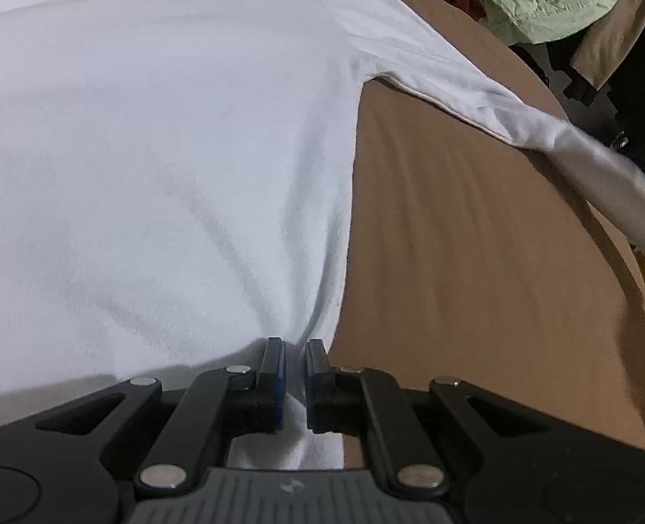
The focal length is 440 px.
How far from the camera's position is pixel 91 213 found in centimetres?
12.9

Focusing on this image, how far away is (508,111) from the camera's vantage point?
1.115 ft

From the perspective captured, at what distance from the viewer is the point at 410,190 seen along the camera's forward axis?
0.762 ft

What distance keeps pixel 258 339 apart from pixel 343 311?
0.04 metres

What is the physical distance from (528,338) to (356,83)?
184 mm

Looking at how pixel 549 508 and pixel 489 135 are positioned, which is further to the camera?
pixel 489 135

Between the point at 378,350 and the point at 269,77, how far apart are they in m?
0.15

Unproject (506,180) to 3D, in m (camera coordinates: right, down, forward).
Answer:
(0.142, -0.062, 0.313)

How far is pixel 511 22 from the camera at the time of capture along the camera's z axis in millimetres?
808

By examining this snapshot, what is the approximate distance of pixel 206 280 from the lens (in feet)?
0.47

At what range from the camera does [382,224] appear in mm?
205

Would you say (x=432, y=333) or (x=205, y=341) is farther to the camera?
(x=432, y=333)

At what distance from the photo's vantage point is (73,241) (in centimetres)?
12.1

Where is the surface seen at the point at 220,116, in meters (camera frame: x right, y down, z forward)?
(-0.044, -0.064, 0.181)

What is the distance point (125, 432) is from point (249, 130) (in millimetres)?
146

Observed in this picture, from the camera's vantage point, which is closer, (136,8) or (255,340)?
(255,340)

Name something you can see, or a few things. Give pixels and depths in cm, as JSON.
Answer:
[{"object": "white long-sleeved shirt", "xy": [79, 149], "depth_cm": 13.5}, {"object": "brown table", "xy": [490, 296], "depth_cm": 22.6}]

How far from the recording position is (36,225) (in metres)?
0.12
